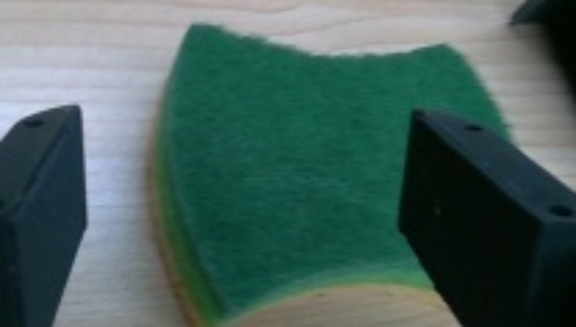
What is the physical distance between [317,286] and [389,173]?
3.7 centimetres

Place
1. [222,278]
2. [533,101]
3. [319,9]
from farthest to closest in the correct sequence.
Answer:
[533,101] → [319,9] → [222,278]

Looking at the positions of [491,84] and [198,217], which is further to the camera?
[491,84]

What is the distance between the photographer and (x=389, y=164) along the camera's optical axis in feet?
0.532

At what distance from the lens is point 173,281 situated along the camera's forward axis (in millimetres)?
154

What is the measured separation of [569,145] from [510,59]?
38mm

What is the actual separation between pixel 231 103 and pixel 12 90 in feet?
0.207

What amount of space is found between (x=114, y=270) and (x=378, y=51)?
4.82 inches

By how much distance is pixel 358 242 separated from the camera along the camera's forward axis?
0.148 m

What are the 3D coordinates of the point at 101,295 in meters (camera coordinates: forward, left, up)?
(0.145, 0.046, -0.032)

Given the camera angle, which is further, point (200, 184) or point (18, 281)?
point (200, 184)

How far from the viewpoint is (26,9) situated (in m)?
0.170

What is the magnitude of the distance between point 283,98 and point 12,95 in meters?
0.075

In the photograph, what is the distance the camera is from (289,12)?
0.211 metres

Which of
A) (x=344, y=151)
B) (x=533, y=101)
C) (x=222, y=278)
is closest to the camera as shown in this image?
(x=222, y=278)

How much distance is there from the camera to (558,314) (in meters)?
0.080

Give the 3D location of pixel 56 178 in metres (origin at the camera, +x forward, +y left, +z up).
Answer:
(0.083, 0.033, -0.002)

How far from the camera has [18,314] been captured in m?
0.069

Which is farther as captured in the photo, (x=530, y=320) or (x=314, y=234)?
(x=314, y=234)

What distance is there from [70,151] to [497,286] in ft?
0.206

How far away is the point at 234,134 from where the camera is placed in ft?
0.477

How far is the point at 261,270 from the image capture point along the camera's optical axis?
13.5 cm

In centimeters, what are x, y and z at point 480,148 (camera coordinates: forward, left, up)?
(9.2, -2.7, 0.2)
